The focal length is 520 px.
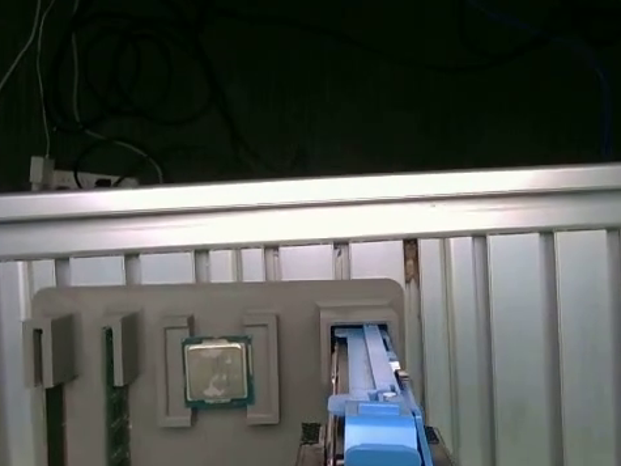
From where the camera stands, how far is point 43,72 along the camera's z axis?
1.15 m

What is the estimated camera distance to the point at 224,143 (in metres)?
1.13

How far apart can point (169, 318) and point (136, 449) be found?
0.08 metres

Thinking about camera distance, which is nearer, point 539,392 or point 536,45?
point 539,392

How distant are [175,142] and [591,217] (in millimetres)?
971

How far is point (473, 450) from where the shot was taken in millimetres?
292

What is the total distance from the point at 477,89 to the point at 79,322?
3.425 feet

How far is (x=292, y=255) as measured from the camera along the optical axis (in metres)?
0.30

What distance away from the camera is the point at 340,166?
44.27 inches

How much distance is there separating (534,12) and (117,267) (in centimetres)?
115.2

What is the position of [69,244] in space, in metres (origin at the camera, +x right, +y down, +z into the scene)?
(-0.136, 0.006, 0.299)

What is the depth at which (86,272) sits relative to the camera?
0.30 meters

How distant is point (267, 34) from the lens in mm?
1135

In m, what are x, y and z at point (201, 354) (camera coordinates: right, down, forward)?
(-0.057, 0.064, 0.276)

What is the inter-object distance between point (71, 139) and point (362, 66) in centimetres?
64.7

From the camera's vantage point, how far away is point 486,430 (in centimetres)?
29.2

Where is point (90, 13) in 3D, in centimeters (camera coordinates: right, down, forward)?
(-47.3, -47.2, 115.0)

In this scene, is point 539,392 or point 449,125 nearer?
point 539,392

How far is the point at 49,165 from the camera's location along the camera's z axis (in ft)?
3.66

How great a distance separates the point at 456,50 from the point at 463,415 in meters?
1.01

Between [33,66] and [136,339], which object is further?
[33,66]
